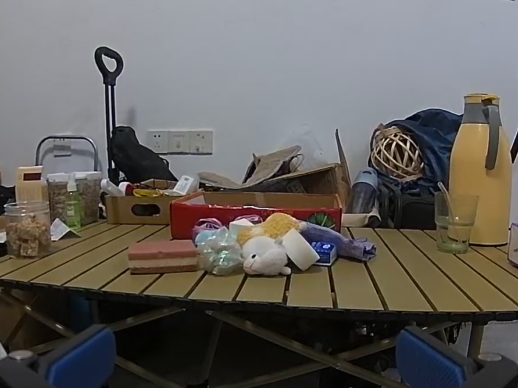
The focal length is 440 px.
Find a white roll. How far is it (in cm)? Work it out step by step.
Pixel: (302, 248)
Edges: (284, 235), (311, 265)
Apparent span = √((311 − 284)² + (265 − 235)²) = 40 px
True span ≈ 5.8 cm
Depth = focal length × true span ÷ apparent span = 440 × 5.8 ÷ 40 = 63.8 cm
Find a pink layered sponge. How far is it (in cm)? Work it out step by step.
Pixel: (164, 257)
Edges: (127, 258), (197, 254)
Apparent span = √((197 − 127)² + (258 − 254)²) = 70 px
True span ≈ 10.1 cm
Depth = focal length × true span ÷ apparent span = 440 × 10.1 ÷ 70 = 63.5 cm
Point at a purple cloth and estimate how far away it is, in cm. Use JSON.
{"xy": [351, 247], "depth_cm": 68.3}
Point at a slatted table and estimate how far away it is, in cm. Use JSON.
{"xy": [402, 279], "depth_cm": 58.9}
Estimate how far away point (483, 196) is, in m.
0.780
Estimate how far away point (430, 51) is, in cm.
143.4
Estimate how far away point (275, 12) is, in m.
1.473
